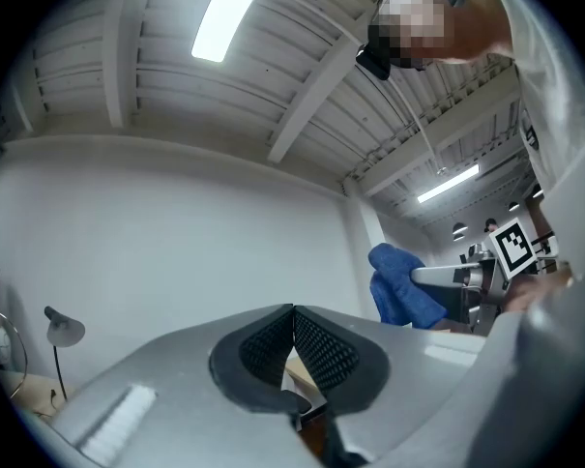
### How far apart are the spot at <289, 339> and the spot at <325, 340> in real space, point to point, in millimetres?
39 millimetres.

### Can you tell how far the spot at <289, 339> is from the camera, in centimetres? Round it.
10 centimetres.

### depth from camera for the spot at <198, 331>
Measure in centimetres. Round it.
6 centimetres.

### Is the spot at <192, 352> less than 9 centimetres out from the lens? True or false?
True.

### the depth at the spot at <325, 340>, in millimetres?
70 millimetres.

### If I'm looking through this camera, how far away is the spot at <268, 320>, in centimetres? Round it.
8 centimetres.

